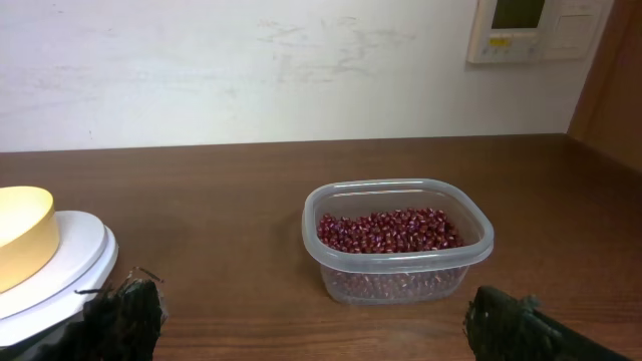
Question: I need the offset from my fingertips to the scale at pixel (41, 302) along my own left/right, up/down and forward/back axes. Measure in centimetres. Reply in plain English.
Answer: Seen from the gripper's frame, the fingertips reach the scale at pixel (41, 302) by moving 23 centimeters to the left, 13 centimeters down and 13 centimeters forward.

